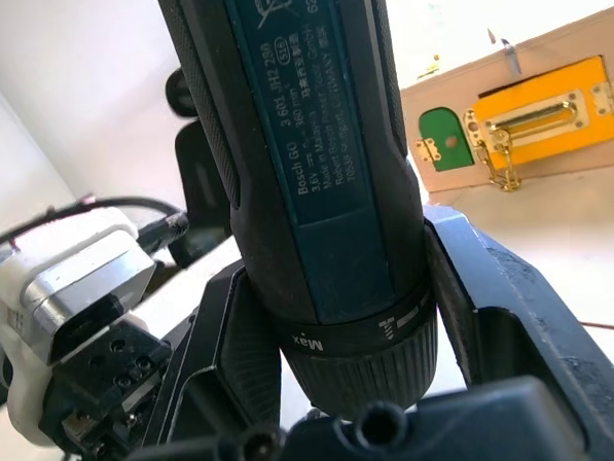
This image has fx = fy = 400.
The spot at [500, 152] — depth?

39.0 cm

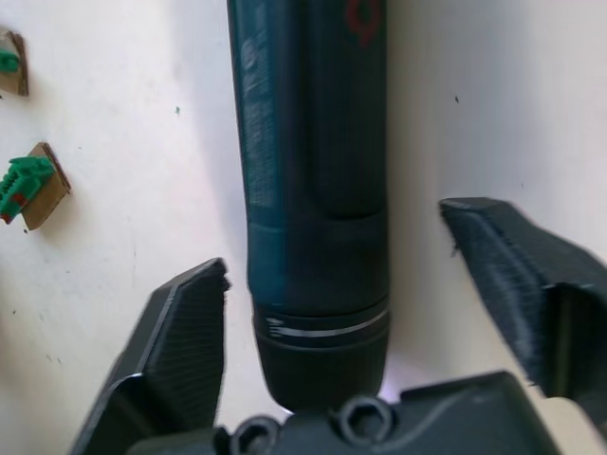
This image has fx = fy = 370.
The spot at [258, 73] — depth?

8.3 cm

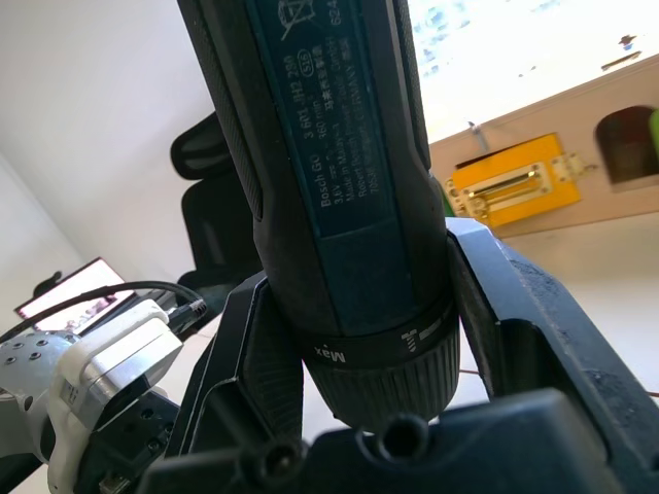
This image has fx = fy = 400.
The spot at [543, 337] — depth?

5.5 cm

